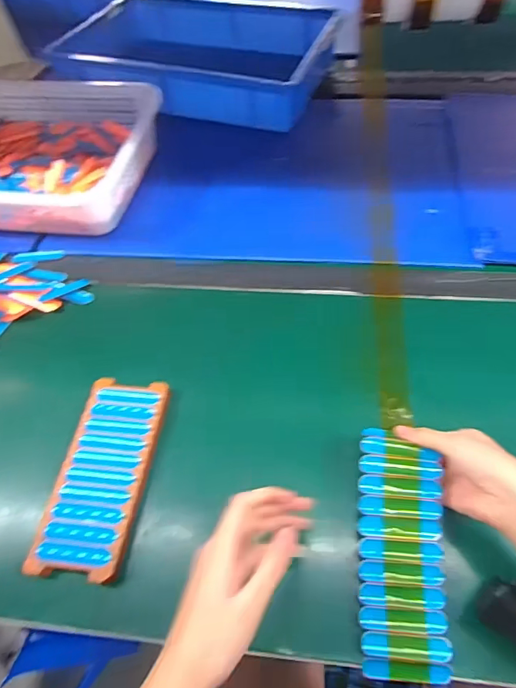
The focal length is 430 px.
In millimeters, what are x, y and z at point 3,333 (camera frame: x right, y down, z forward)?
(-284, -12, 511)

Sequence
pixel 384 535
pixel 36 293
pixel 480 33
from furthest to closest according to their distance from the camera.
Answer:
pixel 480 33 → pixel 36 293 → pixel 384 535

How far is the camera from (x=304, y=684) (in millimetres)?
503

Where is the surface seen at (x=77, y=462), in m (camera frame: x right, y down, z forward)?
(-0.162, 0.108, 0.406)

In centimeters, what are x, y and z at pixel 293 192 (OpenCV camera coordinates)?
(5.4, -22.3, 63.9)

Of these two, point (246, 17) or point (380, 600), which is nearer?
point (380, 600)

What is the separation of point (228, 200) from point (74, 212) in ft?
0.71

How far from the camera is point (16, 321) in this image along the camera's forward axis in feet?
1.70

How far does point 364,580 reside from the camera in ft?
1.07

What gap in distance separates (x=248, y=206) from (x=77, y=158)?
25.1cm

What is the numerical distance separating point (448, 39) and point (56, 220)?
1.15 meters

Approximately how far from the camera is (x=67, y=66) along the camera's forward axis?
2.529 ft

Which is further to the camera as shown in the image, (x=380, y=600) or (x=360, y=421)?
(x=360, y=421)

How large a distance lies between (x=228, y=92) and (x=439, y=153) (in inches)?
13.09

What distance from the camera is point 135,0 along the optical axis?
0.84 meters

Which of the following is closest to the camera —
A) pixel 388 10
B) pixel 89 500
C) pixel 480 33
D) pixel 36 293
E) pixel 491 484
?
pixel 491 484

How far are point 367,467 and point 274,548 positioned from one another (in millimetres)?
112

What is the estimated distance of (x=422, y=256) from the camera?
51.3 cm

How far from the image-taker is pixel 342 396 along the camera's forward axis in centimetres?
42.6

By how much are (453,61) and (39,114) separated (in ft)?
3.44

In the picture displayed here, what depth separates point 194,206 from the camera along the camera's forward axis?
0.65 m

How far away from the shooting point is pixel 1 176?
64.1cm

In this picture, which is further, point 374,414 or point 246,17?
point 246,17
